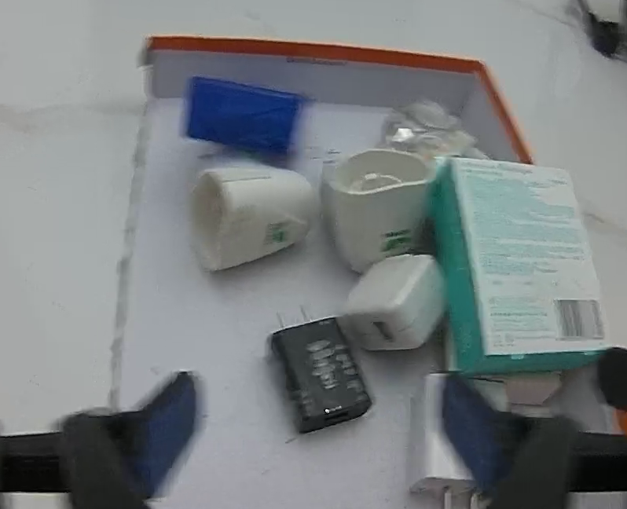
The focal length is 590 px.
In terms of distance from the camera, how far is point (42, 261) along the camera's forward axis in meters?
0.29

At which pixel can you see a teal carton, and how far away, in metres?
(515, 265), 0.251 metres

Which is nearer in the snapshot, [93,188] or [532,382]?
[532,382]

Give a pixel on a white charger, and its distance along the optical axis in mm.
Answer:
(395, 303), 255 mm

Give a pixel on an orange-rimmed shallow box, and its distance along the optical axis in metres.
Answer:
[504, 107], 0.357 metres

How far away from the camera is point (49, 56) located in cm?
40.4

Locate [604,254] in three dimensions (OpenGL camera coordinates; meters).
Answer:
(0.194, 0.000, -0.359)

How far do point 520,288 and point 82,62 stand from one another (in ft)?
1.14

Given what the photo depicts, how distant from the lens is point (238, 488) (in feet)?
0.78

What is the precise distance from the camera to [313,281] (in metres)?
0.31

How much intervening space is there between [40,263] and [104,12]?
26.7cm

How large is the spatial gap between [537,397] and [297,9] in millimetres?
380

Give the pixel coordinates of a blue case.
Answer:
[243,115]

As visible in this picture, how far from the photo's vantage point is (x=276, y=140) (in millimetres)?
294

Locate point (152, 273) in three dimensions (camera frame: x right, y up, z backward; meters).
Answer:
(-0.084, -0.010, -0.299)

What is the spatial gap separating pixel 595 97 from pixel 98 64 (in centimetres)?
42.6

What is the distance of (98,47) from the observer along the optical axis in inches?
16.44

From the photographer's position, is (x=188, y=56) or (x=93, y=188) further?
(x=188, y=56)

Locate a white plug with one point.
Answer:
(434, 448)

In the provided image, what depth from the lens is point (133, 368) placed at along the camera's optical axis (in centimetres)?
26.6

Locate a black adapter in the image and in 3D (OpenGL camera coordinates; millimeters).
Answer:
[320,378], at (3, -54, -255)

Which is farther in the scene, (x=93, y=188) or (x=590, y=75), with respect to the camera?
(x=590, y=75)

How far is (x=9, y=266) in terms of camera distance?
0.950 feet
